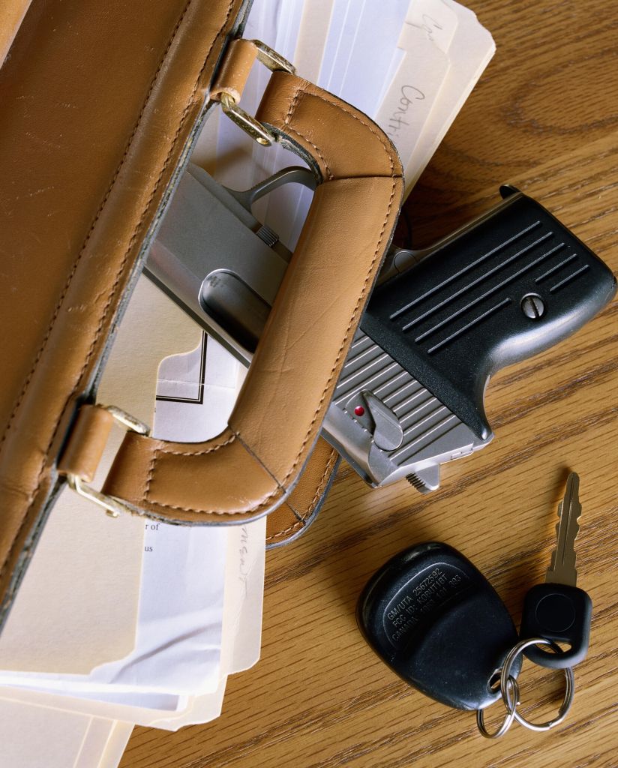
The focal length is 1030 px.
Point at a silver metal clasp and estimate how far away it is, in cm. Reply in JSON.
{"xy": [94, 492], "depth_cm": 31.5}
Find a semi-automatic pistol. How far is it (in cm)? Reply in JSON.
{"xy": [399, 323], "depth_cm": 39.1}
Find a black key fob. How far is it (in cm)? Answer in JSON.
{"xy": [437, 625], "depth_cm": 38.7}
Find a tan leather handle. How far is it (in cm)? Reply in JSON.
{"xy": [290, 324], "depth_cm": 34.2}
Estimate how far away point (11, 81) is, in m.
0.35
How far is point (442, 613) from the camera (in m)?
0.39
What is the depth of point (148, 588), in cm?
37.4
